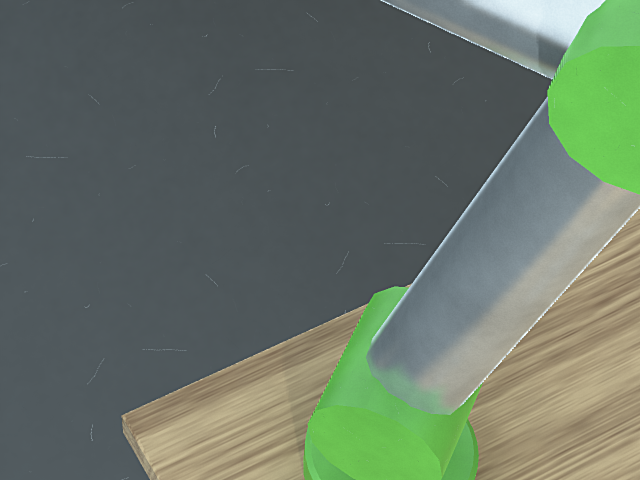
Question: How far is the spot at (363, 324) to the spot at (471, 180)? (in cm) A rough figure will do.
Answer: 136 cm

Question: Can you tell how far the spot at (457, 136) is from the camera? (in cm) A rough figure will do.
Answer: 246 cm

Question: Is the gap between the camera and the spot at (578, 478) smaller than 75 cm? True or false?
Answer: false

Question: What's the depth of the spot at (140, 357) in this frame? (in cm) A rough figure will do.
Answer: 219 cm

